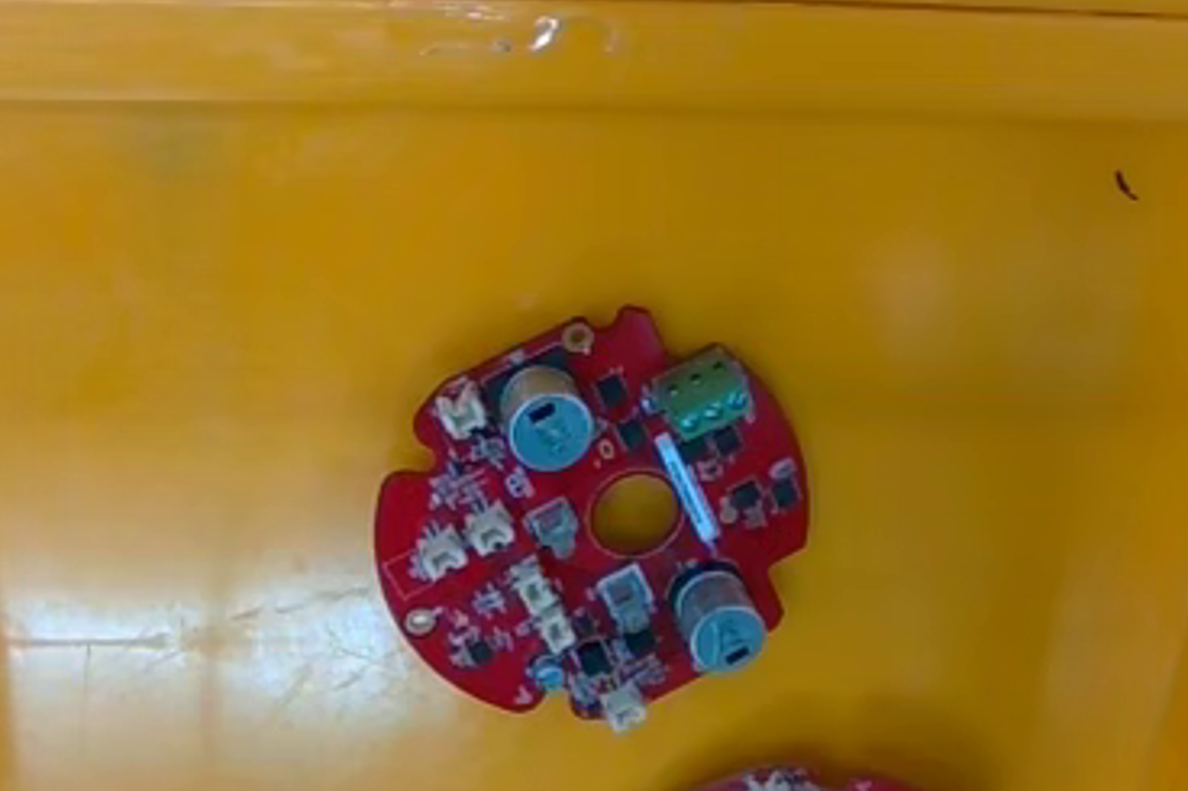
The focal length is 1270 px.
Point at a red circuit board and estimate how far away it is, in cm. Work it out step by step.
Pixel: (456, 553)
Opposite edges: (408, 640), (768, 395)
Apparent span = √((768 − 408)² + (640 − 395)²) = 435 px
Actual span ≈ 9.1 cm
Distance = focal length × actual span / apparent span = 1270 × 9.1 / 435 = 26.6 cm
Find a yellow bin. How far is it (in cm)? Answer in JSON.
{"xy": [1050, 37], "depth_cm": 17.5}
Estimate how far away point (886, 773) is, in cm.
31.1
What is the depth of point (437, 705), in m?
0.29
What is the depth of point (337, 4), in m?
0.17
